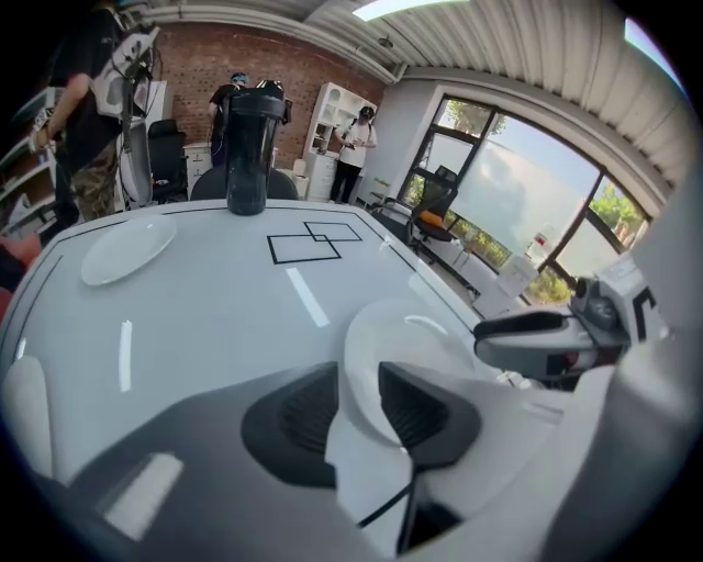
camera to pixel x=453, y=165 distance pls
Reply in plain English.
Pixel x=453, y=165 sits about 2.09 m away.
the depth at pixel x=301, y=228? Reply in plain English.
Somewhere near 0.27 m.
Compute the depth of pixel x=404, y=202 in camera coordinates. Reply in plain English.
Looks like 2.99 m.
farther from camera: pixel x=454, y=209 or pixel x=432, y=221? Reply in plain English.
Pixel x=454, y=209.
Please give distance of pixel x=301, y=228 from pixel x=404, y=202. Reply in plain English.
roughly 3.23 m
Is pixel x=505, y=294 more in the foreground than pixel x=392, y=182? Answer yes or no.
Yes
